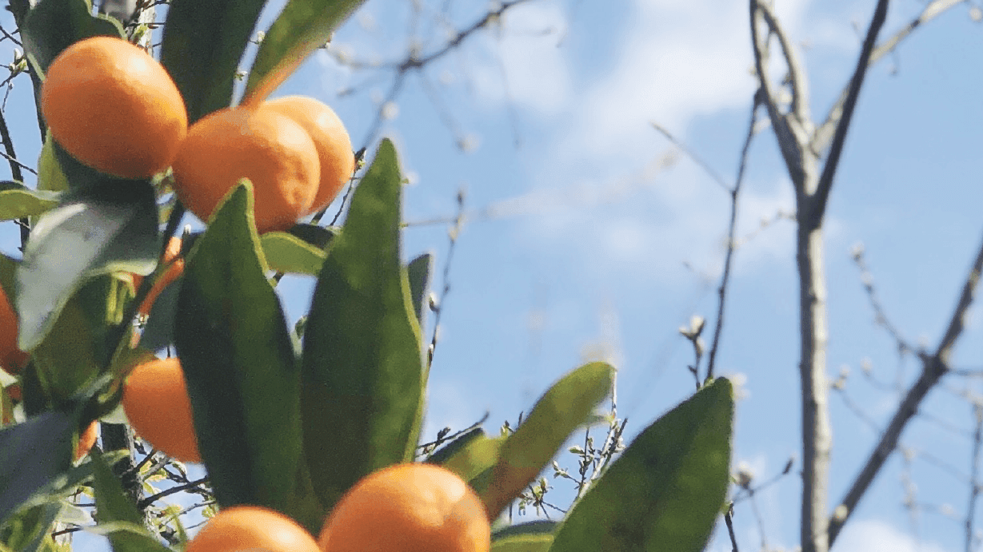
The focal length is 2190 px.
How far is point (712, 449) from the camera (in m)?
0.382
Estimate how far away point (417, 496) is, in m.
0.371
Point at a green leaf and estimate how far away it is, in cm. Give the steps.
Position in the image: (363, 343)
Opposite edges: (333, 505), (384, 139)
Size in the image = sqrt((384 - 333)^2 + (505 - 139)^2) = 370 px
Physical size ≈ 6.8 cm
Depth = focal length * physical size / size in the image = 2190 * 6.8 / 370 = 40.2 cm
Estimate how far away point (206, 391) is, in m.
0.411
